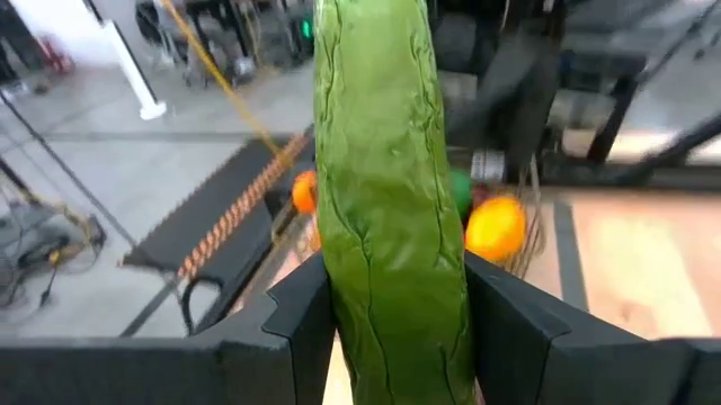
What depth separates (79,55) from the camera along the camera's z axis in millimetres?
4737

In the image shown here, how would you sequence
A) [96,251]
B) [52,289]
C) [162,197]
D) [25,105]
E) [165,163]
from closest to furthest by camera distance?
[52,289], [96,251], [162,197], [165,163], [25,105]

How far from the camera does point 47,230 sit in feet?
7.767

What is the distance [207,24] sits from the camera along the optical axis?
4.194 meters

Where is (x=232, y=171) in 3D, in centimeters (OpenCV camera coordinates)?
(-96.2, -25.5, 268.4)

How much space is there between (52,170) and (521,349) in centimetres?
420.8

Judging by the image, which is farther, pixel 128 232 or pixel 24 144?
pixel 24 144

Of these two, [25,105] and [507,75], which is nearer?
[507,75]

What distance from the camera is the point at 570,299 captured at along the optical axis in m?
0.414

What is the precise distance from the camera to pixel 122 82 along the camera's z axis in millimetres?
5225

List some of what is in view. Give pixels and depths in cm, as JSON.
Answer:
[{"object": "cucumber", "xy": [388, 192], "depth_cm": 7.8}]

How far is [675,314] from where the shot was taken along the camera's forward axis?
1.239 feet

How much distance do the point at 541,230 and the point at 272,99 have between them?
379.1cm

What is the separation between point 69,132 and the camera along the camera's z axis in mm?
4199

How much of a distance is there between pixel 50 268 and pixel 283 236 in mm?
2325

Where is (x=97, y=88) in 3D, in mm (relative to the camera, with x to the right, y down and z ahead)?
(-3830, -1700, 5198)

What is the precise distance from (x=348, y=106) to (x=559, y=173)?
0.574m

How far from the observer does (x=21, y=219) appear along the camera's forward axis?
2.431 m
